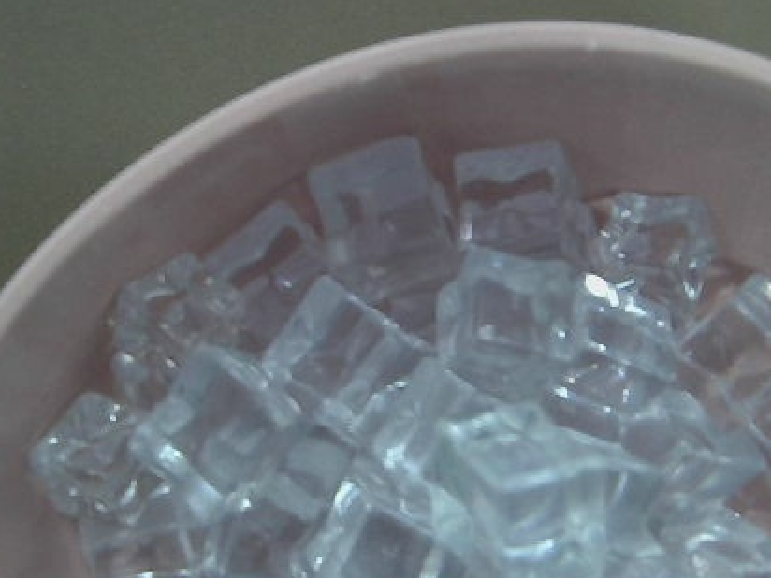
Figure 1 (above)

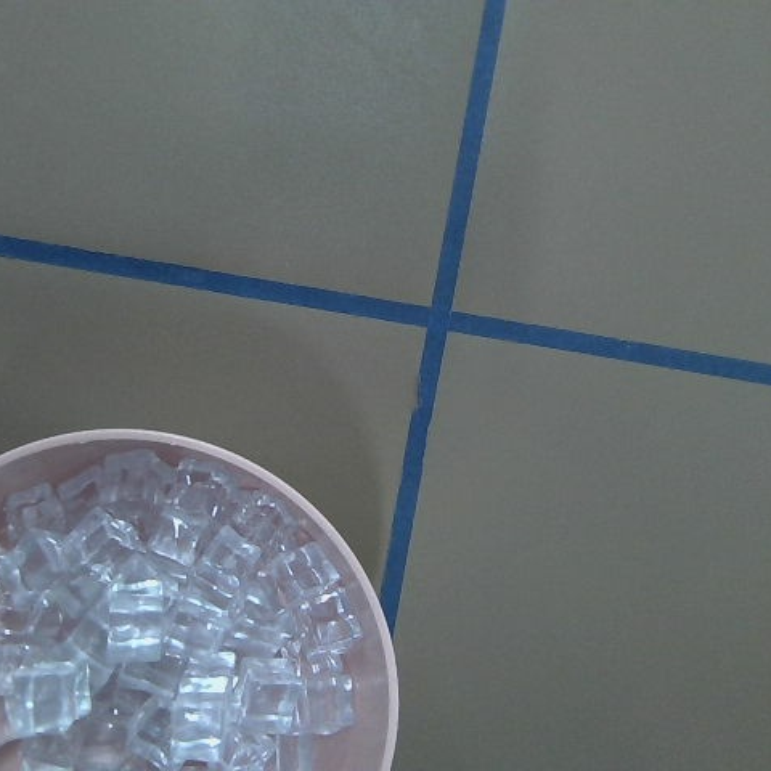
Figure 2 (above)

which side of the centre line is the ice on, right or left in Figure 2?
Left
